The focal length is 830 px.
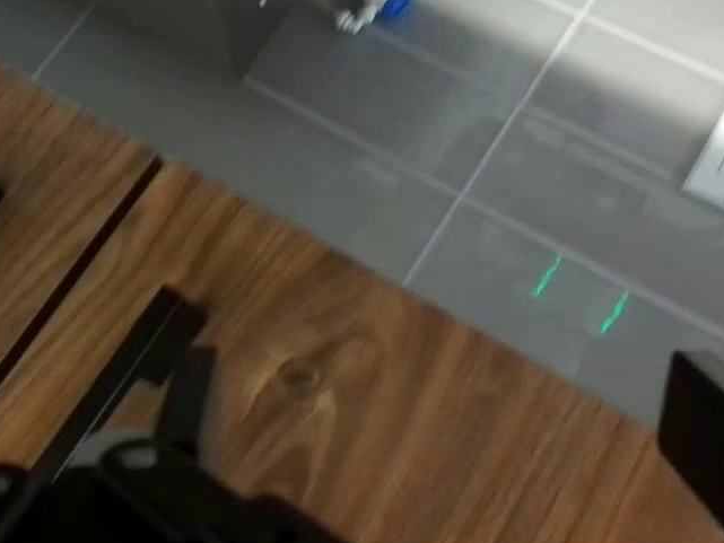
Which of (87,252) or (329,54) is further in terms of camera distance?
(329,54)

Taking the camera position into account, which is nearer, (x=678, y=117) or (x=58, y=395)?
(x=58, y=395)

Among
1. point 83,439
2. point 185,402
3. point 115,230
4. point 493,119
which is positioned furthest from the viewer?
point 493,119

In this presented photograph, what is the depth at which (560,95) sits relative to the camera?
0.83 meters

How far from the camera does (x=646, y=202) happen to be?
798 mm

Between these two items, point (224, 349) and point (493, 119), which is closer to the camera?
point (224, 349)

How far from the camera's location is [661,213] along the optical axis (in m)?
0.80

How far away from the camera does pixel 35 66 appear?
2.522ft

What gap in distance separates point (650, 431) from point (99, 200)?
22.8 centimetres

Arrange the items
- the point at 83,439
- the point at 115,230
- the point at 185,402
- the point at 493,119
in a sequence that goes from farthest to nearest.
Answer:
the point at 493,119
the point at 115,230
the point at 83,439
the point at 185,402

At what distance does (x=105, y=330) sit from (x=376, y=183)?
1.642 ft

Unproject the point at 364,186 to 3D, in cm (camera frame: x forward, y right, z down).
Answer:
(79.1, 0.1, -8.0)

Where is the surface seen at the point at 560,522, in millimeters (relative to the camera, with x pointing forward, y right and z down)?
(291, 67, 86)

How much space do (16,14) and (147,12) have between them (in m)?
0.15

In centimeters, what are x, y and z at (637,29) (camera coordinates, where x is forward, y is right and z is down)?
(85.9, 27.1, -24.0)

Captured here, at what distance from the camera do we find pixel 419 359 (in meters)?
0.31

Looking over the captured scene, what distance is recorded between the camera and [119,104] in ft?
2.59

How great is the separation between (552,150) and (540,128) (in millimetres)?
26

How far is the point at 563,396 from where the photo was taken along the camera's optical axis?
12.06 inches

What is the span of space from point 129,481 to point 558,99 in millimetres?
780

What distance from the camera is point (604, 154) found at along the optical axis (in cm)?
81.3

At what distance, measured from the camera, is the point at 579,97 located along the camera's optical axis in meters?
0.83

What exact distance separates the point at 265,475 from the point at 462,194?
0.53 metres
